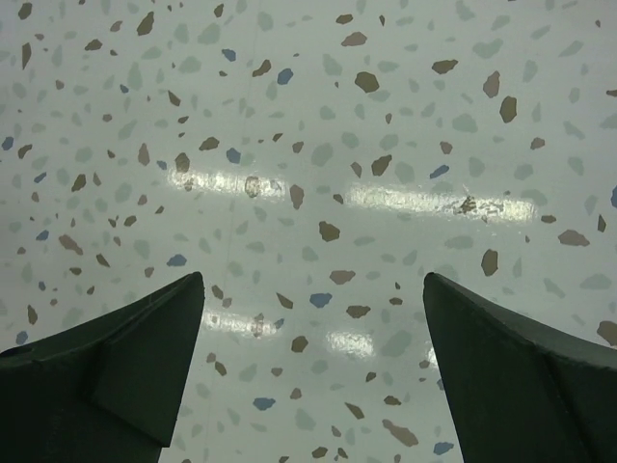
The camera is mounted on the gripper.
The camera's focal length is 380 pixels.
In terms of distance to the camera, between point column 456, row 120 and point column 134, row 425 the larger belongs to point column 456, row 120.
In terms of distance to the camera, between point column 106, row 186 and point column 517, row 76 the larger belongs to point column 106, row 186.
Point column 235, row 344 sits 0.329 metres from the camera.
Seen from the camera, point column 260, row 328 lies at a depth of 0.325 metres.
